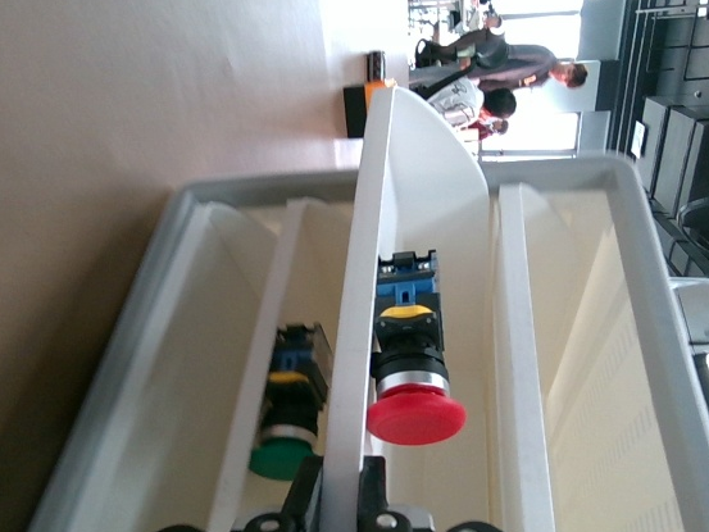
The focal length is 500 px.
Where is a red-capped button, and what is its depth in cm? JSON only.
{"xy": [408, 376], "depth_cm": 17.8}
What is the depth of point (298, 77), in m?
0.552
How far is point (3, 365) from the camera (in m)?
0.215
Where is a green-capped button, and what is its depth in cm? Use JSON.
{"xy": [286, 414], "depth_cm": 24.4}
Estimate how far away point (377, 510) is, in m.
0.125
